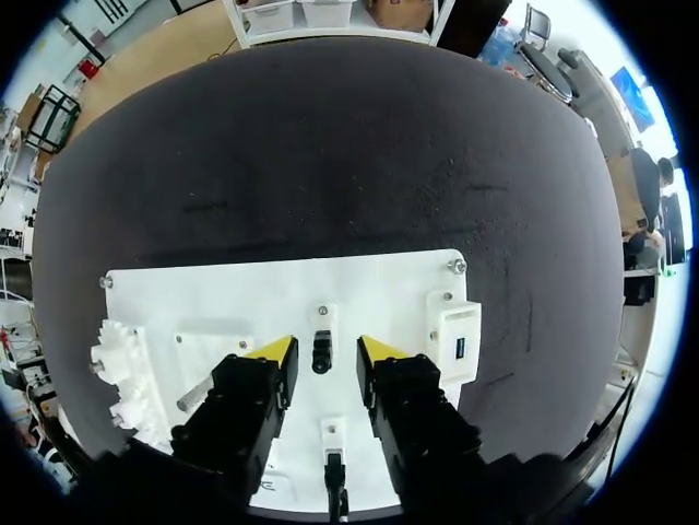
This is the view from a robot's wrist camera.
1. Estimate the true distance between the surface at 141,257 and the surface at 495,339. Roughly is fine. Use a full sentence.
The direct distance between the surface at 141,257 and the surface at 495,339 works out to 29 cm.
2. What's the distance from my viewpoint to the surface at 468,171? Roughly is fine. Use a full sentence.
The range from the camera to the surface at 468,171 is 15 cm.
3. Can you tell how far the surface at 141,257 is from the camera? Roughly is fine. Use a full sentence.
In camera coordinates, the surface at 141,257 has a depth of 14 cm.
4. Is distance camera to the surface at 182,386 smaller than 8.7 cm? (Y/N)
N.
